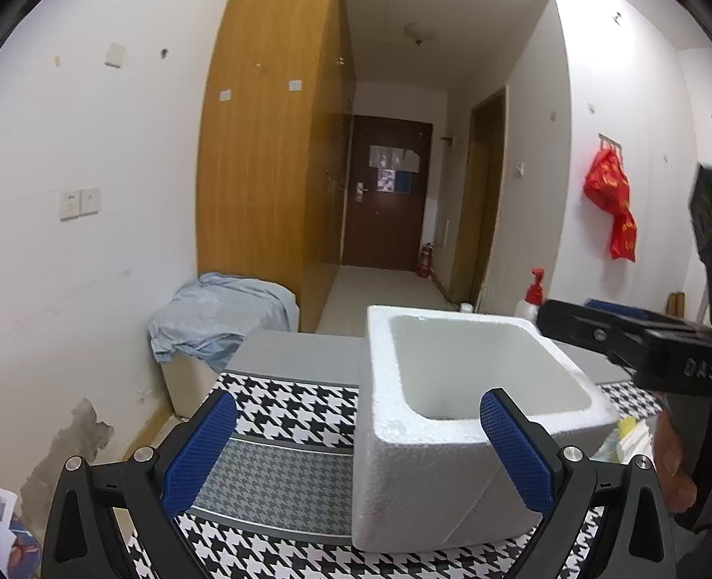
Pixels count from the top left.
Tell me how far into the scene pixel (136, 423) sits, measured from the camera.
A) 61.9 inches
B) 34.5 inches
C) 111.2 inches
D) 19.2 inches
B
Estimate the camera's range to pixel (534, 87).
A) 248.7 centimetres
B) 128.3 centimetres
B
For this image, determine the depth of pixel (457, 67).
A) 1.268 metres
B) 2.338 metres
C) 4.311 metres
B
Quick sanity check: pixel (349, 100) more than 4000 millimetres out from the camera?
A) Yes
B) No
B
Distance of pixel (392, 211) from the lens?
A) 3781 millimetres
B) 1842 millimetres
A
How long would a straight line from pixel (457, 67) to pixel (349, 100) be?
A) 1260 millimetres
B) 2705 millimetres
A
